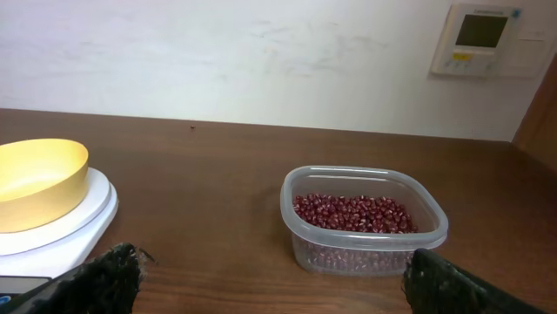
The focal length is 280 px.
Input: Please estimate the fingertips' distance from the beans at 353,212. In metres, please.
Output: 0.244
